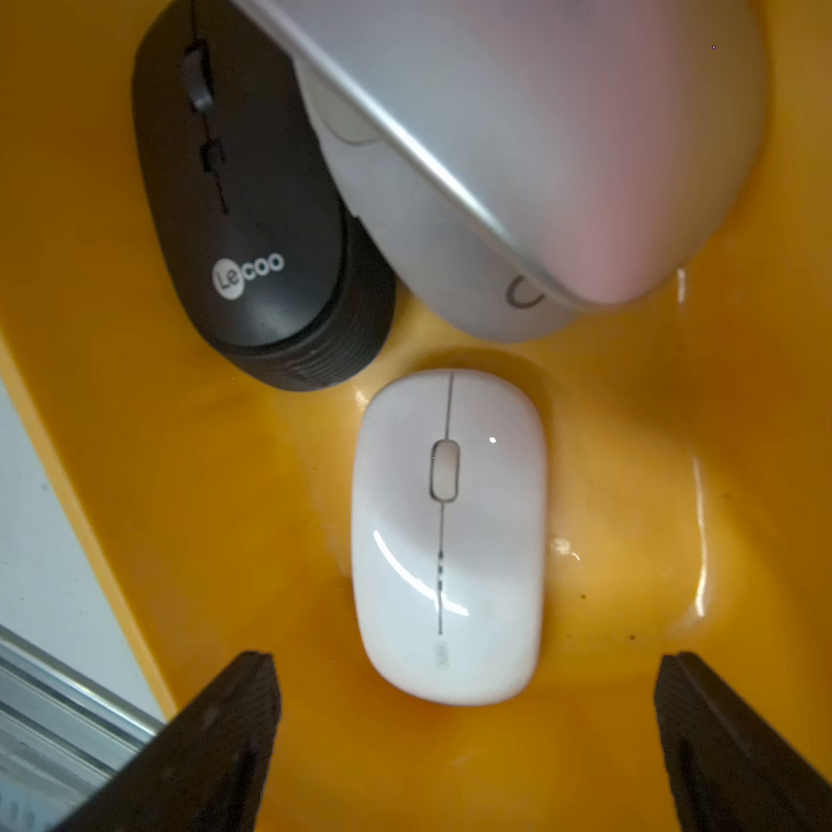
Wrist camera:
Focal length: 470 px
Looking at this picture, how long is the white mouse at pixel (x=449, y=498)?
a) 63 mm b) 40 mm c) 25 mm d) 99 mm

d)

Before I pick it up, is the white mouse at pixel (x=449, y=498) wider than 76 mm?
a) No b) Yes

a)

Distance of the black mouse at pixel (x=283, y=279) from the lens?
a) 58 mm b) 123 mm

b)

Report the point-to-point distance between the black mouse at pixel (x=283, y=279) and the white mouse at pixel (x=449, y=498).
a) 72 mm b) 152 mm c) 16 mm d) 34 mm

a)

